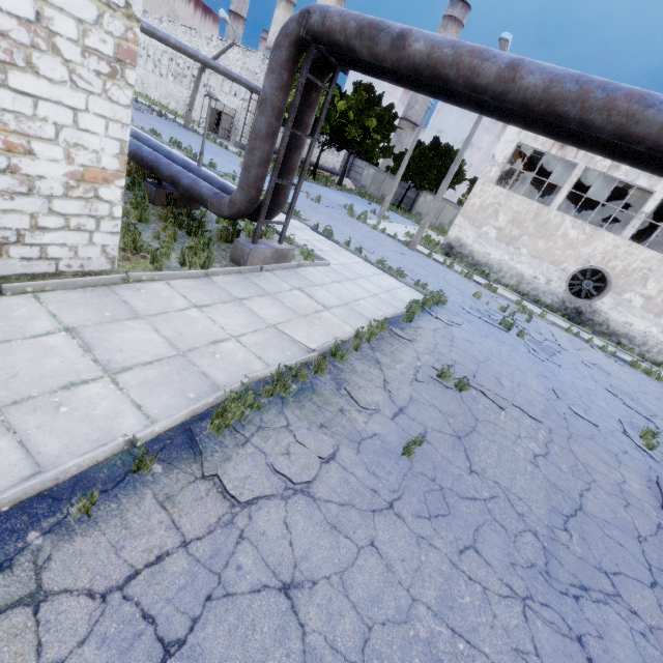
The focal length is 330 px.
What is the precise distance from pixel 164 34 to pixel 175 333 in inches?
1038

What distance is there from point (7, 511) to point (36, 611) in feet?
2.69

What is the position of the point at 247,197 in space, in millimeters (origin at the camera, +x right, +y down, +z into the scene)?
(-1999, -3176, 7848)

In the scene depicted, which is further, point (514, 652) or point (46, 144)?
point (46, 144)

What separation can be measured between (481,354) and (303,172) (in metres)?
7.06

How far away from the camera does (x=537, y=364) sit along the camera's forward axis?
1109 centimetres

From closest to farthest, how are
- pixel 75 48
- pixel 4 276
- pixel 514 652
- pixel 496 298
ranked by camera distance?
pixel 514 652 < pixel 75 48 < pixel 4 276 < pixel 496 298

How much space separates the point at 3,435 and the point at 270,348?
3474 millimetres

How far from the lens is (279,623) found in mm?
2652

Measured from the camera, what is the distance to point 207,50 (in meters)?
32.5

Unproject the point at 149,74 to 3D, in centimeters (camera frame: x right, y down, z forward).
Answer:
(-2048, -2900, 3734)

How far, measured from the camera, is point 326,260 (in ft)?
37.2

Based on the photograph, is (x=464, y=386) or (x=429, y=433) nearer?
(x=429, y=433)

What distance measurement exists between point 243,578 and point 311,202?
21.3 meters

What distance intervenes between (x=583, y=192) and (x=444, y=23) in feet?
239

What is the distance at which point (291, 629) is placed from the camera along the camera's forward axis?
265cm

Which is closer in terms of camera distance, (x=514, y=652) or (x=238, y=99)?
(x=514, y=652)

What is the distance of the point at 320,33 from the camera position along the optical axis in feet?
20.1

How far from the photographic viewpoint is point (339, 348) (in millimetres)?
6773

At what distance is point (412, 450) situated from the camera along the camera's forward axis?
4754 mm

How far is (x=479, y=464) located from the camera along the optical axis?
5355 millimetres

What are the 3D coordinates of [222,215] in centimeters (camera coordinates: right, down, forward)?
(-277, -292, 839)

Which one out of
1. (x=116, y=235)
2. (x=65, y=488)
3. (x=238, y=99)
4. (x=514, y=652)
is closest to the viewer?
(x=65, y=488)
